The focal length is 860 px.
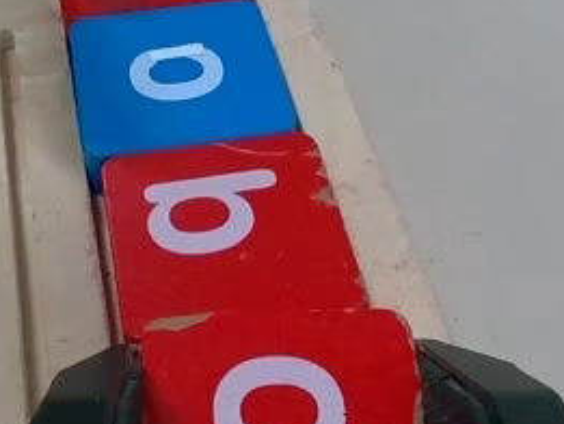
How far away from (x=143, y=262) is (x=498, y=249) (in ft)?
0.17

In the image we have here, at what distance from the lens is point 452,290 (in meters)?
0.12

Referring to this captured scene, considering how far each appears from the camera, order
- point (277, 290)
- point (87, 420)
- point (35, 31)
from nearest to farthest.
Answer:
point (87, 420) → point (277, 290) → point (35, 31)

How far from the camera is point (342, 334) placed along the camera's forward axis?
100mm

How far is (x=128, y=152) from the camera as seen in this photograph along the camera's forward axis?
11.9 centimetres

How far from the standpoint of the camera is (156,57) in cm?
13.1

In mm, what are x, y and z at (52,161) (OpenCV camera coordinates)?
(-34, -7, 124)

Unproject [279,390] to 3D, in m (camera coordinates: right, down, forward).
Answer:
(0.000, 0.020, 0.094)

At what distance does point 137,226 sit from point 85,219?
0.01m

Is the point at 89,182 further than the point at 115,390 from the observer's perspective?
Yes

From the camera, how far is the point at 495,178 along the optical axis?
0.445 feet

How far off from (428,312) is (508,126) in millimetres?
42

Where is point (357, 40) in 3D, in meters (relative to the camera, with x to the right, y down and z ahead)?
(0.013, -0.031, 0.160)

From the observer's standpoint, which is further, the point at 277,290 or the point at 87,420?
the point at 277,290

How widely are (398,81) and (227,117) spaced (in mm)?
40

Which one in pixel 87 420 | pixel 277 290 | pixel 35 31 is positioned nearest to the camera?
pixel 87 420

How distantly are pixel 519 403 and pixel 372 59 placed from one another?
8.8cm

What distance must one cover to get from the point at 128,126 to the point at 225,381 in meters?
0.04

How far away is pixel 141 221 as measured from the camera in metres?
0.11

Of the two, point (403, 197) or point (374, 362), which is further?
point (403, 197)

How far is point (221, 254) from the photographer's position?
0.11 metres

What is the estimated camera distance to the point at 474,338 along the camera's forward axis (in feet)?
0.39

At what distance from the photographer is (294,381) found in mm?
95
